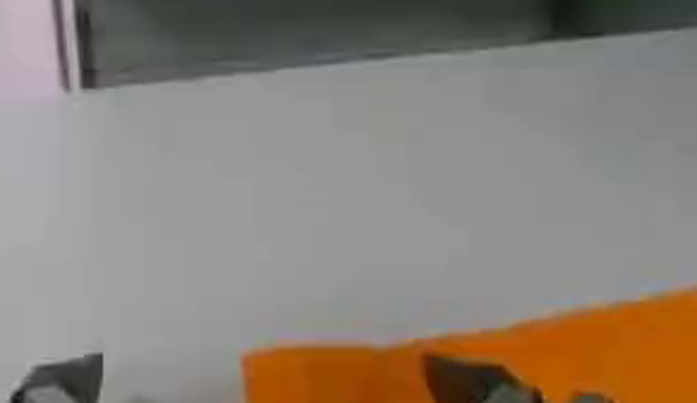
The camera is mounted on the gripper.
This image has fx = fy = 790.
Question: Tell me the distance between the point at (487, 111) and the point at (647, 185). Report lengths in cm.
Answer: 8.5 cm

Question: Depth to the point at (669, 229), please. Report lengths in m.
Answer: 0.340 m

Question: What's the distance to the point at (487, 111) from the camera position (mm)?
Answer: 414 mm

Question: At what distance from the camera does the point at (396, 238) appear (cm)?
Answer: 31.7 cm

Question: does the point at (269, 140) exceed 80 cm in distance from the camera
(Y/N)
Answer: N

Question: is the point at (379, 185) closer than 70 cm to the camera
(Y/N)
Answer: Y

